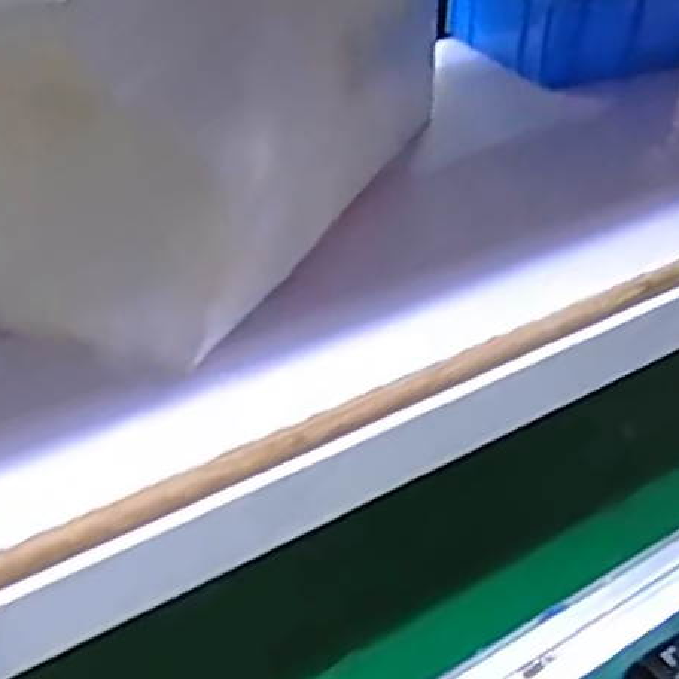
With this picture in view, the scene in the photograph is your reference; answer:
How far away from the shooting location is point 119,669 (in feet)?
2.531

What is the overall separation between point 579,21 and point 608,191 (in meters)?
0.110

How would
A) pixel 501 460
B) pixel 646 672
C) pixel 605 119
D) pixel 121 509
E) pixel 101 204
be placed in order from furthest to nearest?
pixel 501 460 > pixel 605 119 > pixel 646 672 > pixel 101 204 > pixel 121 509

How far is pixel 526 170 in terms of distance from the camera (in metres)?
0.710

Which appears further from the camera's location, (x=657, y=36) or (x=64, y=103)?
(x=657, y=36)

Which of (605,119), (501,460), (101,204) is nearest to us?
(101,204)

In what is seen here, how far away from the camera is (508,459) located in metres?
0.911

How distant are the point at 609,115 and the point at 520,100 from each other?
0.055 metres

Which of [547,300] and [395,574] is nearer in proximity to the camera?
[547,300]

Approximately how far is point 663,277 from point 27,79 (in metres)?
0.314

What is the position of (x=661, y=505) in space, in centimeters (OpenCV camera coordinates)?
(22.6, 11.7, 81.3)

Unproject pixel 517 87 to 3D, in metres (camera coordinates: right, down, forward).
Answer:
(0.112, -0.159, 0.731)

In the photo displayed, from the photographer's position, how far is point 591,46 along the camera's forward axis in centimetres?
72.8

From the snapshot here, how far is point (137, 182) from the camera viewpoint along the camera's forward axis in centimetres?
43.9

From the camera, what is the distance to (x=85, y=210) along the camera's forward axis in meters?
0.451

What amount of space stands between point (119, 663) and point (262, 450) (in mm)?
399

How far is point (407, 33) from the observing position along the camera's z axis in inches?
25.42

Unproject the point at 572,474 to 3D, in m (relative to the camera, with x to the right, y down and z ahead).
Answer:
(0.181, 0.105, 0.899)

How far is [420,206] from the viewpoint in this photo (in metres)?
0.697

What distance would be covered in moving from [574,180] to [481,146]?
60mm

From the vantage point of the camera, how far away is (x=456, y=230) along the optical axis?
0.708 m

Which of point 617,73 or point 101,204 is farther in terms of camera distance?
point 617,73

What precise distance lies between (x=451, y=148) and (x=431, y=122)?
20mm
